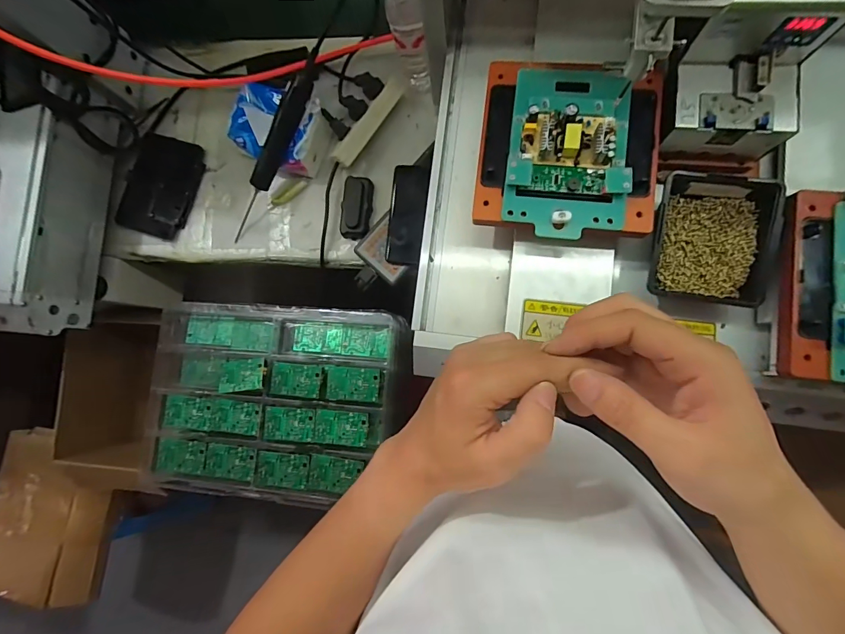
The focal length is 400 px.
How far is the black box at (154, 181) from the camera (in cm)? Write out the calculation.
Edge pixels: (176, 139), (148, 235)
Real span: about 18.9 cm
Apparent span = sqrt((176 - 148)^2 + (235 - 139)^2) = 100 px
Depth = focal length * real span / apparent span = 400 * 18.9 / 100 = 75.6 cm
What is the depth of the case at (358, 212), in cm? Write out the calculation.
Edge pixels: (360, 177), (353, 240)
Real span: about 11.2 cm
Apparent span = sqrt((360 - 353)^2 + (240 - 177)^2) = 63 px
Depth = focal length * real span / apparent span = 400 * 11.2 / 63 = 71.1 cm
